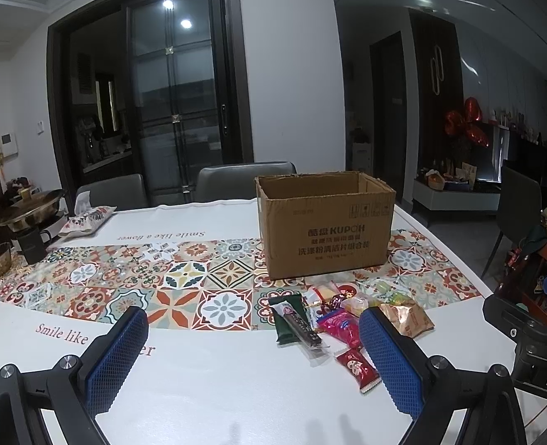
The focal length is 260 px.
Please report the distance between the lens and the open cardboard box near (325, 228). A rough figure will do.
409 mm

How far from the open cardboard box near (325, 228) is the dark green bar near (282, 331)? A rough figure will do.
178 mm

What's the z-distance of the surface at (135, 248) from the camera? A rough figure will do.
573 mm

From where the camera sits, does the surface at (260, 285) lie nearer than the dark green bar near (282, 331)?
No

